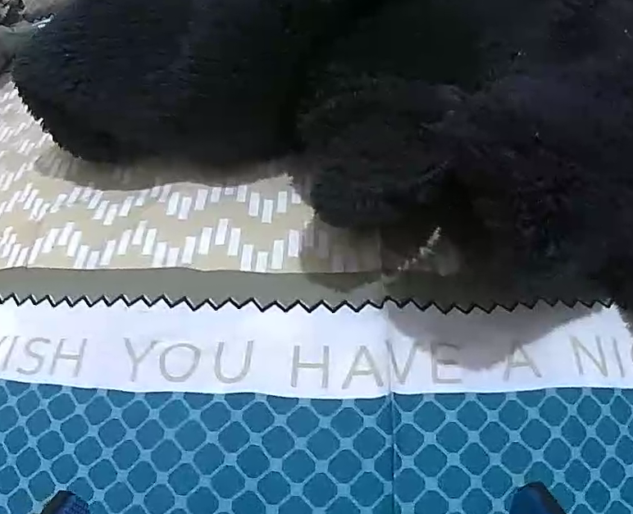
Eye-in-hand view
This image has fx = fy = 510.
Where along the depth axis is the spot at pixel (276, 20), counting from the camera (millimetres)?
It's 213 mm away.
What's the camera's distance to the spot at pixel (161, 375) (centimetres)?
Its depth is about 18.7 cm.
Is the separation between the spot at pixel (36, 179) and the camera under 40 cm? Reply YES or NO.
YES.
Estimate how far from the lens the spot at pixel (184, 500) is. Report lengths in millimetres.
I'd say 154 mm.
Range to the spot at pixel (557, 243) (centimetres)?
The depth is 16.8 cm.
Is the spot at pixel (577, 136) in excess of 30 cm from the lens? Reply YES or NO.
NO.
